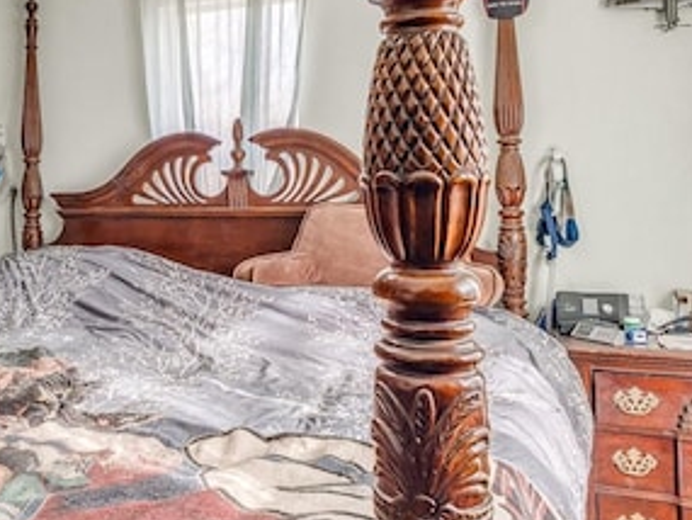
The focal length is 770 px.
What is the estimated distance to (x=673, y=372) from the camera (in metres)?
2.44

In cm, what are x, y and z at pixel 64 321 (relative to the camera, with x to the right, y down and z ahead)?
(-94, 21, 247)

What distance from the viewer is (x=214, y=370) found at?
81.6 inches

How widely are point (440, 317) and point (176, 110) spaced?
271cm

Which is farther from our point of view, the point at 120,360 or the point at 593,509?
the point at 593,509

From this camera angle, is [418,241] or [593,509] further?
[593,509]

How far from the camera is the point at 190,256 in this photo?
122 inches

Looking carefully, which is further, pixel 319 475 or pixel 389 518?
pixel 319 475

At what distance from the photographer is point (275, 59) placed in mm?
3025

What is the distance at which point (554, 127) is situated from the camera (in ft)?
9.51

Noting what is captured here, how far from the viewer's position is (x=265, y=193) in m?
3.04

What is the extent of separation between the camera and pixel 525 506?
4.06 ft

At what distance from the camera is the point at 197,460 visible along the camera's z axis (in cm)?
137

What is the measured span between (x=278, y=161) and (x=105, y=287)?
85 centimetres

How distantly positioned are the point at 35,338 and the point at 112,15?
5.37ft

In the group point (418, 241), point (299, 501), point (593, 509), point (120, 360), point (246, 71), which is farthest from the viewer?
point (246, 71)

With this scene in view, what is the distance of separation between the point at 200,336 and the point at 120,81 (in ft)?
4.93

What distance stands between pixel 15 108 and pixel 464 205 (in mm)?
3296

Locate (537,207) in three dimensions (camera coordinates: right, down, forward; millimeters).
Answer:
(654, -195, 2915)

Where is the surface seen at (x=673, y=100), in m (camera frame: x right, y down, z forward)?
(1.07, -0.54, 2.81)

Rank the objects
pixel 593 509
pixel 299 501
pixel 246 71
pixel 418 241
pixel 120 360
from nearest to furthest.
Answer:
pixel 418 241 < pixel 299 501 < pixel 120 360 < pixel 593 509 < pixel 246 71

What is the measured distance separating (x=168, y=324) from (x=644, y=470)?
4.75ft

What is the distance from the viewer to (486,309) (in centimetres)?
255
